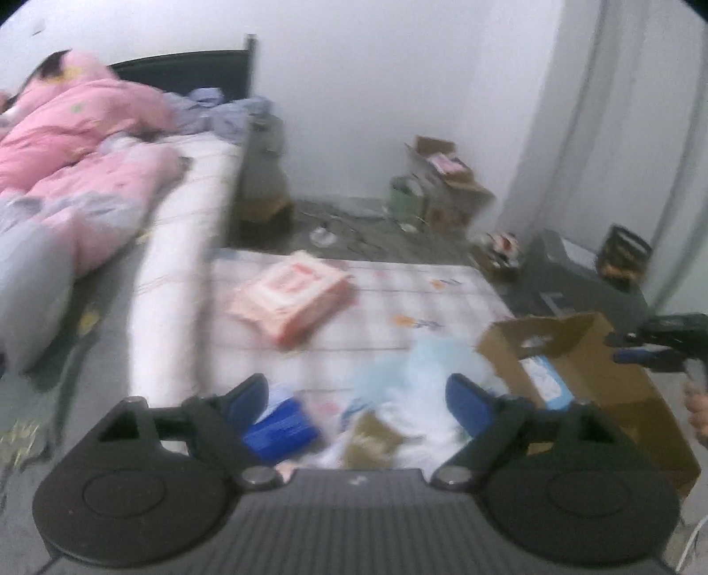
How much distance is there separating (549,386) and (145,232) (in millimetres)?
800

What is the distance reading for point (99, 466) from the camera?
0.049 metres

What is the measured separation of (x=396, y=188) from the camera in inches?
68.82

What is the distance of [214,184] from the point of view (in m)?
0.747

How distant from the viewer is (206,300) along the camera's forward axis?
0.482 metres

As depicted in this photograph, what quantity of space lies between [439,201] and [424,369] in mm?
1522

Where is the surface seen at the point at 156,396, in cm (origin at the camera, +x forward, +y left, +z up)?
(29.5, 22.0, -10.2)

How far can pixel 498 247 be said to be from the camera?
1580 millimetres

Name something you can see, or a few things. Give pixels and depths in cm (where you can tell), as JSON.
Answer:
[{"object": "low table", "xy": [398, 301], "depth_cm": 59.2}, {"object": "pink quilt", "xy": [75, 146]}]

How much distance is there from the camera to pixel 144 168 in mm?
631

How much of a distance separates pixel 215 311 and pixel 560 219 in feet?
5.488

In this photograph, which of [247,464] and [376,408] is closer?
[247,464]

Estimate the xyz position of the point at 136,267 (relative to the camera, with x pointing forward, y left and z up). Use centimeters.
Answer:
(47.6, 39.0, 5.9)

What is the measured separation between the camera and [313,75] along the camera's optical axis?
144.8cm

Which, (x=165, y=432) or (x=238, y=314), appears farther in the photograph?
(x=238, y=314)

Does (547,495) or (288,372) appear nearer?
(547,495)

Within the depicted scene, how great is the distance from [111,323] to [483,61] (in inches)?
80.88

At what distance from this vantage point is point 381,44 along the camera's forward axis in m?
1.380
